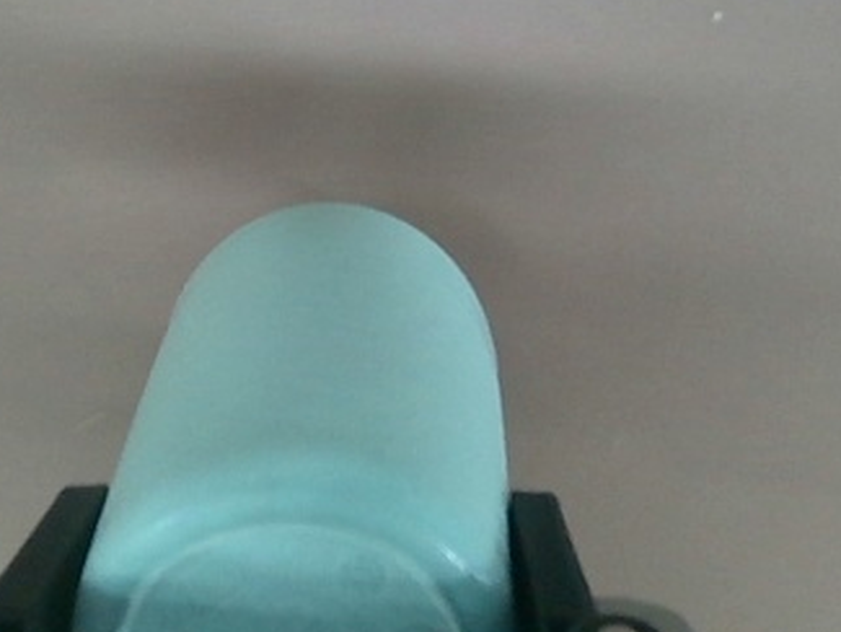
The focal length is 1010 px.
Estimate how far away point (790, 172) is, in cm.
29.7
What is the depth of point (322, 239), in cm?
18.5
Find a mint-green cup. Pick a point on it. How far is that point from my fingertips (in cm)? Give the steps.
Where the fingertips would meet: pixel (315, 539), depth ≈ 16.4 cm
Mint-green cup: pixel (298, 609), depth ≈ 11.8 cm
Ahead = object depth − fingertip depth = 11.8 − 16.4 = -4.6 cm
Right of the fingertips ≈ 0.1 cm
Down from the fingertips ≈ -0.8 cm
Total distance = √(ahead² + right² + down²) = √((-4.6)² + 0.1² + (-0.8)²) = 4.7 cm
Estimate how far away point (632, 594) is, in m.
0.331
